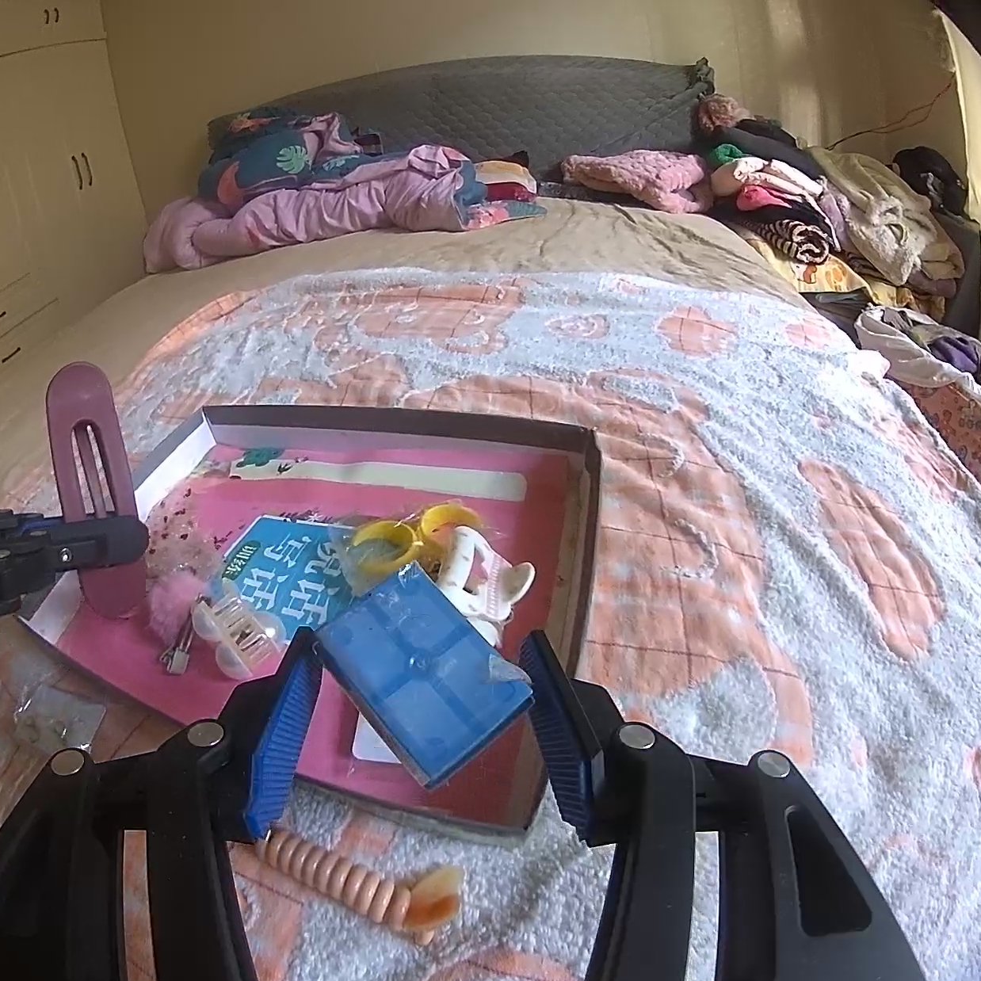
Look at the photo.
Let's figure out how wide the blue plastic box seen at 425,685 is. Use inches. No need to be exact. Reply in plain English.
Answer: The real-world width of the blue plastic box seen at 425,685 is close to 1 in.
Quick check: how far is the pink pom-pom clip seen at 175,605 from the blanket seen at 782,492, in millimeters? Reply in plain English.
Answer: The direct distance between the pink pom-pom clip seen at 175,605 and the blanket seen at 782,492 works out to 368 mm.
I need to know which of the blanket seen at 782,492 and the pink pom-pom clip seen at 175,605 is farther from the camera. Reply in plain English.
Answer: Of the blanket seen at 782,492 and the pink pom-pom clip seen at 175,605, the more remote from the camera is the blanket.
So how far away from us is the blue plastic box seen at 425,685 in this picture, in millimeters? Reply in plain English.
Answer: The distance between the lens and the blue plastic box seen at 425,685 is 94 mm.
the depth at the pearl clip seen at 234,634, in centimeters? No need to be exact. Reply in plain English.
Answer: The range from the camera to the pearl clip seen at 234,634 is 20 cm.
